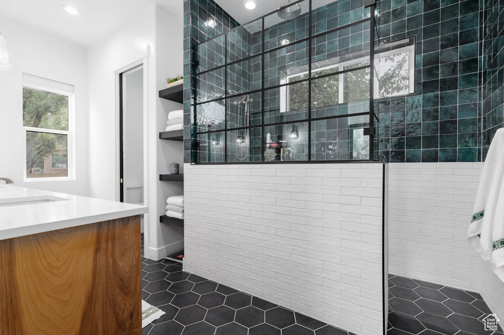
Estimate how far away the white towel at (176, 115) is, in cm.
269.3
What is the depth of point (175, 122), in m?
2.713
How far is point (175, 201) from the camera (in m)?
2.666
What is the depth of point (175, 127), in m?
2.652
